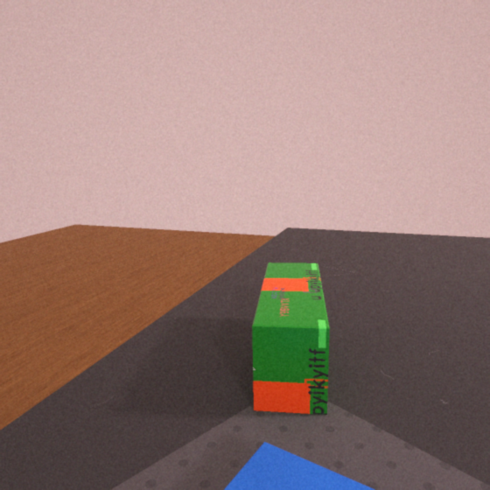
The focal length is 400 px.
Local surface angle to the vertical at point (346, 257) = 90°
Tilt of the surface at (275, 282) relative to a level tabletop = 0°
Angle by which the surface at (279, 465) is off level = 0°
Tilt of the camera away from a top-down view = 76°
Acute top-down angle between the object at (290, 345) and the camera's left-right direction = 83°
